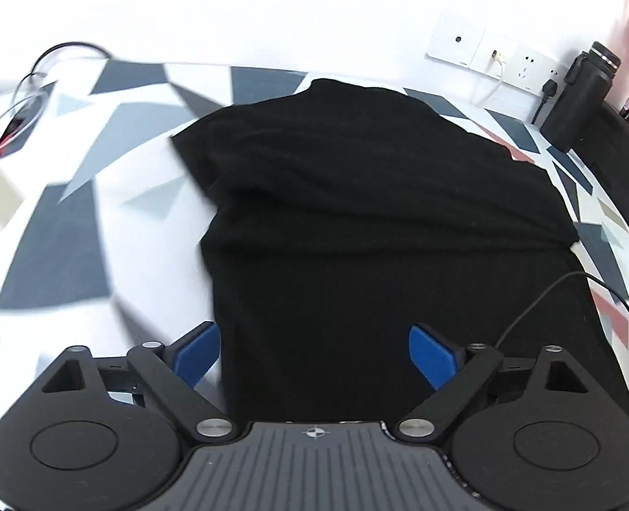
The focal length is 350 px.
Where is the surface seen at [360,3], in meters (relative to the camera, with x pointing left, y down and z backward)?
(-0.064, -0.345, -0.379)

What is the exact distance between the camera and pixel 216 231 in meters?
0.23

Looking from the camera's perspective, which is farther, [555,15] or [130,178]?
[555,15]

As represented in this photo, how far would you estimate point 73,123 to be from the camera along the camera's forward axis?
298mm

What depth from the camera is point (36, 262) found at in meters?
0.20

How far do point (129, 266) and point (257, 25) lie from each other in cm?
36.1

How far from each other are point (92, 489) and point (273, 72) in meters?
0.49

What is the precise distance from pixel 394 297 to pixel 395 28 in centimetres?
40.1

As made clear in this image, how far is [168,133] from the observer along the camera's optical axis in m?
0.30

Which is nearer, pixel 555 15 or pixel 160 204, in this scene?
pixel 160 204

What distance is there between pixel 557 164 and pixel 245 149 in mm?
539

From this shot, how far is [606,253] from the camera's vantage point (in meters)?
0.37

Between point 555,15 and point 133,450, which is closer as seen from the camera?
point 133,450

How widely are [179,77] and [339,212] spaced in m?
0.29

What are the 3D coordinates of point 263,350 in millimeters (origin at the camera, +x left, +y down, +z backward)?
(31, 57, -202)

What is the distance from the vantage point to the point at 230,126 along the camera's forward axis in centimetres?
30.6

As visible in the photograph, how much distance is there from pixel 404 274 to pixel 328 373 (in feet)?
0.34

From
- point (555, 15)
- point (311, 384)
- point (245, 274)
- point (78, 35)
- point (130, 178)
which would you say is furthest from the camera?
point (555, 15)

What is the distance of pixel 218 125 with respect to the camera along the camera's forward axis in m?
0.30

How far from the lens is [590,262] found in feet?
1.14

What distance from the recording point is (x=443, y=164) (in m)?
0.35

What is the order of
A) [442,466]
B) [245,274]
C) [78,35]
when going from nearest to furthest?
[442,466]
[245,274]
[78,35]

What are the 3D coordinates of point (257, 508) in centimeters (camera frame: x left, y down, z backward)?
(0.8, 3.8, -4.2)
